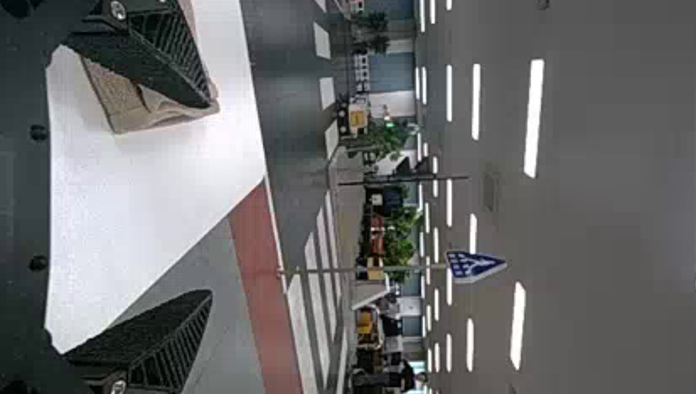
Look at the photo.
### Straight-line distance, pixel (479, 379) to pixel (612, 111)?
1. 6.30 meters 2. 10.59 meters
1

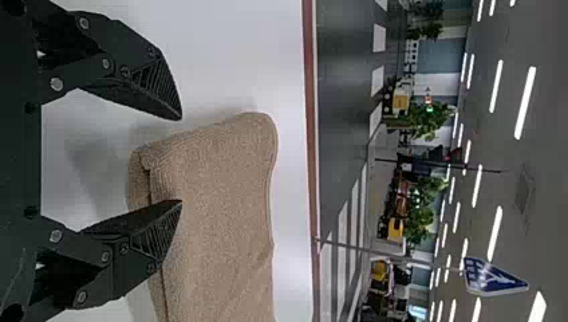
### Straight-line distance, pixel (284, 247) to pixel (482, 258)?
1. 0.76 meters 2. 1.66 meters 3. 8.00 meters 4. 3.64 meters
3

